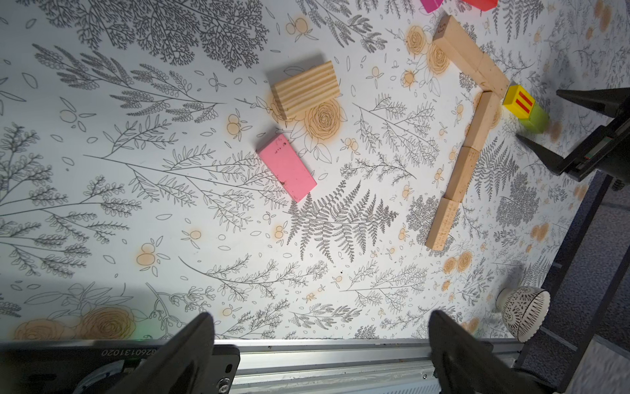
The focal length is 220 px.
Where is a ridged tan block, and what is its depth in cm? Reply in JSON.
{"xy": [309, 88], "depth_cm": 20.1}
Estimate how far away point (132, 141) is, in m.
0.17
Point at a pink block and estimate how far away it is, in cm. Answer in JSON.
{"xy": [279, 155], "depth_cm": 20.4}
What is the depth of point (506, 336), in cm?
56.9
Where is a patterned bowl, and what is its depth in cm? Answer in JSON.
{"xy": [521, 302], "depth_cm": 44.0}
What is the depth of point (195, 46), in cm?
17.3
